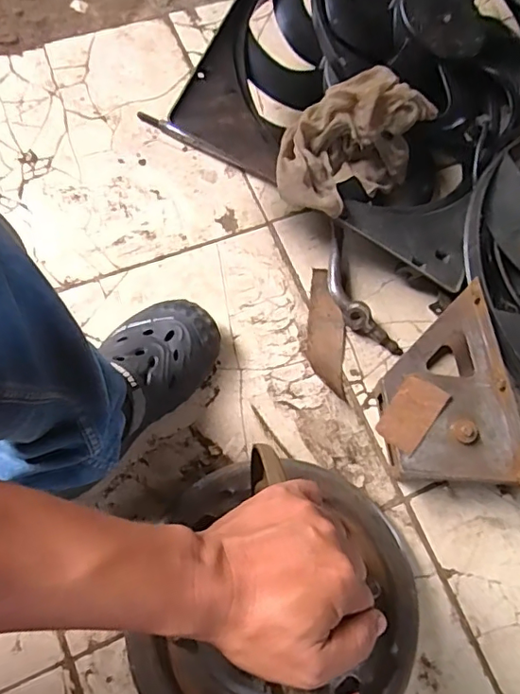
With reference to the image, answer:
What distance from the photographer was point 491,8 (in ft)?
2.755

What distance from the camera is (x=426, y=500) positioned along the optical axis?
2.085 ft

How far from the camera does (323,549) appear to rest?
0.288 m

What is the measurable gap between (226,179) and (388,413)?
38.9cm

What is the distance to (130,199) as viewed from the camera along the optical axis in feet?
2.369

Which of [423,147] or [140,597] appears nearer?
[140,597]

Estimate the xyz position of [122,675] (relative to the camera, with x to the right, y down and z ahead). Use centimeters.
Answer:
(-14.1, 33.7, 55.0)

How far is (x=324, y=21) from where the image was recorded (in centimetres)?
67.9

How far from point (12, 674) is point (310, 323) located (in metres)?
0.502

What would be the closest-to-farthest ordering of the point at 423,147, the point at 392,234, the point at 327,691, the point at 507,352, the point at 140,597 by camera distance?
the point at 140,597 → the point at 327,691 → the point at 507,352 → the point at 392,234 → the point at 423,147

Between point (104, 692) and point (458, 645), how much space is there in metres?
0.379

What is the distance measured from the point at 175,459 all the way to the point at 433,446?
0.294m

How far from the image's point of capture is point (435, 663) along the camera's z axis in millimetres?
583

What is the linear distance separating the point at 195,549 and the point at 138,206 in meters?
0.546

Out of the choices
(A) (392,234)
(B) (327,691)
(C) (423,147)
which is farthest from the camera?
(C) (423,147)

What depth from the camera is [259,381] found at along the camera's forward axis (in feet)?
2.184

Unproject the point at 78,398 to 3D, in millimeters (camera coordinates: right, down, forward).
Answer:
(-149, 42, 440)

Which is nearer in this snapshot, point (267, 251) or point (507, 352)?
point (507, 352)

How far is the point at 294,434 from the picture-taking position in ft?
2.138

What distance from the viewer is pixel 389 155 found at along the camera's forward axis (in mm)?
669

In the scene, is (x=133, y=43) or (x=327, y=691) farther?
(x=133, y=43)

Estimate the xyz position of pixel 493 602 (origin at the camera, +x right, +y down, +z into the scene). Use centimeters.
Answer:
(26.3, 28.9, 60.6)

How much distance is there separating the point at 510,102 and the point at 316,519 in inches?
27.34
